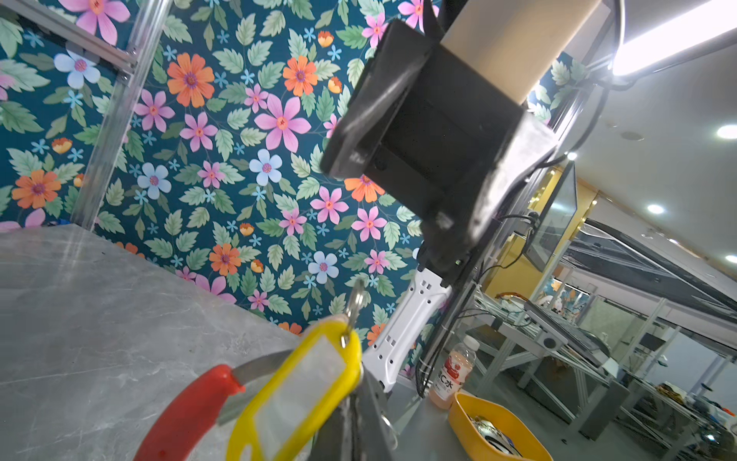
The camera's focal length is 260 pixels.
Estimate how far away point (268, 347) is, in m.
0.596
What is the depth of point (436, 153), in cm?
13.9
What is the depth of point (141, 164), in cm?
68.0
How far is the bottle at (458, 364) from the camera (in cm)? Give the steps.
Physical span ≈ 19.9 cm
Edge pixels: (435, 404), (474, 338)
Span in pixels = sqrt((474 - 435)^2 + (404 - 338)^2) = 77 px
Distance from the camera = focal length * physical span / span in pixels = 260 * 19.9 / 77 = 67.2 cm
